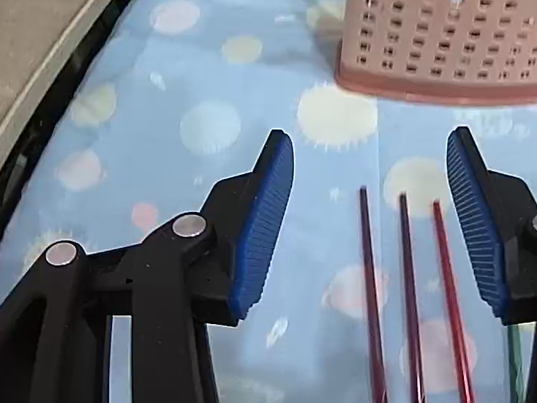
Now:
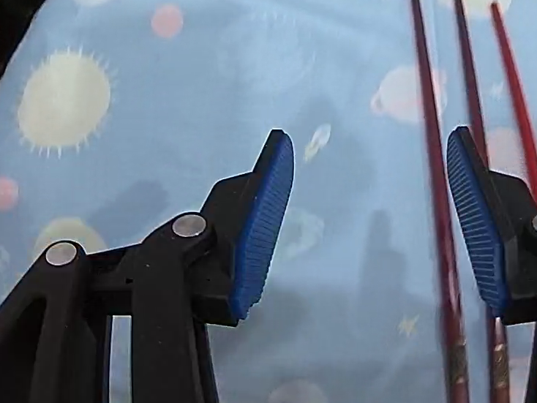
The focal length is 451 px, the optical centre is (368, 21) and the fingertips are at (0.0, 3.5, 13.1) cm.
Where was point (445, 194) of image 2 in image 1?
[381, 369]
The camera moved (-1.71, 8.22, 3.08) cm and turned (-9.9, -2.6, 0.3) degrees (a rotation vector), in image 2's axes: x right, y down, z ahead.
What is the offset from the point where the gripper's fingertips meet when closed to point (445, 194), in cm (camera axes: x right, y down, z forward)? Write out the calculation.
Match in image 1: (381, 369)
Lens distortion: too large to triangulate
Depth by eye ≈ 19.6 cm
Right of the camera ≈ 3.5 cm
Down from the camera ≈ 8.1 cm
From the fingertips = (right, down, depth) - fingertips = (3.5, 8.1, 19.6) - (0.0, 3.5, 13.1) = (3.5, 4.6, 6.5) cm
Between the fingers? no
